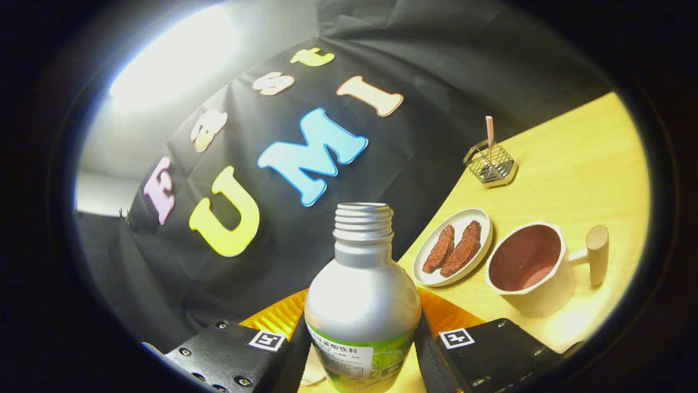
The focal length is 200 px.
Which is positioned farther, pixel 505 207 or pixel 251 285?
pixel 251 285

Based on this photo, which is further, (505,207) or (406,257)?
(406,257)

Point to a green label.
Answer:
(366, 364)

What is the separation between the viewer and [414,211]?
64.8 cm

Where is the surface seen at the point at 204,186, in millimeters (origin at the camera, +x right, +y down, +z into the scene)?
(-605, -60, 662)

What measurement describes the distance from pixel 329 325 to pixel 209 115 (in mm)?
1160

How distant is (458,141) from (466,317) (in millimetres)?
840

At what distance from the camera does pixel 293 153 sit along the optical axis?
690 millimetres

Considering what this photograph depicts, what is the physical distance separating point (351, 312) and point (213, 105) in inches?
48.24

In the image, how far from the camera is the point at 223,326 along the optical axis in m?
0.060

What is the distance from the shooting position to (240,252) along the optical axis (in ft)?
1.980

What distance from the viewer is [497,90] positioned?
50.7 cm

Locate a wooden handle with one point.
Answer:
[597, 257]

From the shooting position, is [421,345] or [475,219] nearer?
[421,345]

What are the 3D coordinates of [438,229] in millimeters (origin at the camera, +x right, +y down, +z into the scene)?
(227, 93, 457)

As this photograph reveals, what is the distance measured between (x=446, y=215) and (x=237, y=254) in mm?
721

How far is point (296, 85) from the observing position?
78.8 cm

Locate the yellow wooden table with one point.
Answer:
(580,166)

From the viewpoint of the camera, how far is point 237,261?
0.594 m

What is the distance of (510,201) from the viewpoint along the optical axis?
1.017ft
